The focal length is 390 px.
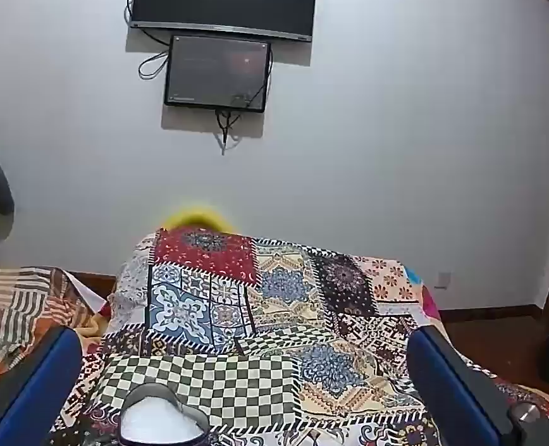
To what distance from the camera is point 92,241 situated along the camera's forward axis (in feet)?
5.131

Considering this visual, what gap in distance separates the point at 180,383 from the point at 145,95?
4.226ft

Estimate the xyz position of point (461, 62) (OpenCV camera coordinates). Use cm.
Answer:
(90.9, -75.6, 160.0)

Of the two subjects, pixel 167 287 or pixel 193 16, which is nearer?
pixel 167 287

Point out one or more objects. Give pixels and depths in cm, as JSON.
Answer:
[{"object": "heart-shaped box", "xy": [164, 428], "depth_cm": 35.6}]

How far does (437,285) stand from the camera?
1.906 metres

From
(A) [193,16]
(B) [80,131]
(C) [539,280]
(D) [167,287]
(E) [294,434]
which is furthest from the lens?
(C) [539,280]

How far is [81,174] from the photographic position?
1480 mm

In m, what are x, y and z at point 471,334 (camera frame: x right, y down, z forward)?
(1.084, 0.603, 1.871)

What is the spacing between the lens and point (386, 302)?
0.903 metres

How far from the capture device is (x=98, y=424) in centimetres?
35.4

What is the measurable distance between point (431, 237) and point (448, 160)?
384 mm

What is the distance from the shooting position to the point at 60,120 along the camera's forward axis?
4.609 ft

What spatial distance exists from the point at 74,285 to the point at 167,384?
0.667 meters

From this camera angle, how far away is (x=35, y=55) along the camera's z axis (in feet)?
4.299

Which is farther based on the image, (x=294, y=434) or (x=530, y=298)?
(x=530, y=298)

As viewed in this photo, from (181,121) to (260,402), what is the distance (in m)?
1.284

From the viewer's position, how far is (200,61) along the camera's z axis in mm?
1372
